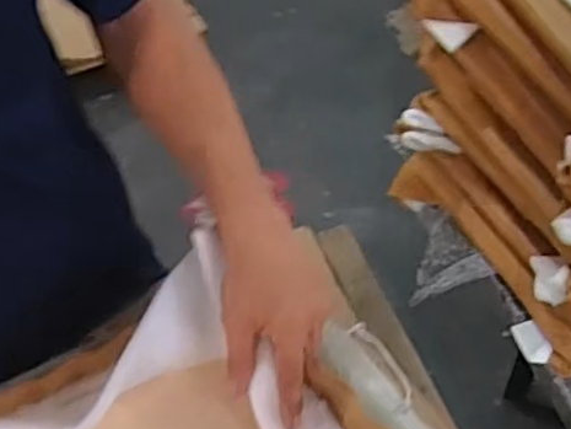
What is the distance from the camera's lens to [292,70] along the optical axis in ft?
8.565

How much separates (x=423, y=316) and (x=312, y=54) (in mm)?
1104

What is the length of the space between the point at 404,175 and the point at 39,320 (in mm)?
692

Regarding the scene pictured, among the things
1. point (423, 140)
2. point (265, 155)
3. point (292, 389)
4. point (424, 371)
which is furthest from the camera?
point (265, 155)

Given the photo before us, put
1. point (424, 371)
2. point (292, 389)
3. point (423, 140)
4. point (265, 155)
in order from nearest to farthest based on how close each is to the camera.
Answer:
point (292, 389), point (423, 140), point (424, 371), point (265, 155)

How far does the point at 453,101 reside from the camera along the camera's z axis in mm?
1097

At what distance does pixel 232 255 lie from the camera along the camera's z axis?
652mm

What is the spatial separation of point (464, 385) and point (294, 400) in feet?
4.098

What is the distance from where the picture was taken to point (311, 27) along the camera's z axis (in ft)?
8.500

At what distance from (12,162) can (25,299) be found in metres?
0.119

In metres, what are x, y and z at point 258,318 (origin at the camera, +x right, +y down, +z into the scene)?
(-0.020, 0.083, 0.643)

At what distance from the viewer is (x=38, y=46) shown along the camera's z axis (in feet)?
2.185

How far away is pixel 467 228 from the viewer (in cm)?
115.1

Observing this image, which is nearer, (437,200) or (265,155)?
(437,200)

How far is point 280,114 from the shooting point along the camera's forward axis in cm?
221.5

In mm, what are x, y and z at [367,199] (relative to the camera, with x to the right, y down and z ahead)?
(221, -39, 2119)

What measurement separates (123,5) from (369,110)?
1.447m

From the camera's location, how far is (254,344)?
64.1 centimetres

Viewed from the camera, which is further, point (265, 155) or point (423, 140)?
point (265, 155)

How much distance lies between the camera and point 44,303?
709 mm

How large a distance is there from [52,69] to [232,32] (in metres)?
1.982

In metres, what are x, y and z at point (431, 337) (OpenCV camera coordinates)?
(0.337, 0.283, 1.805)
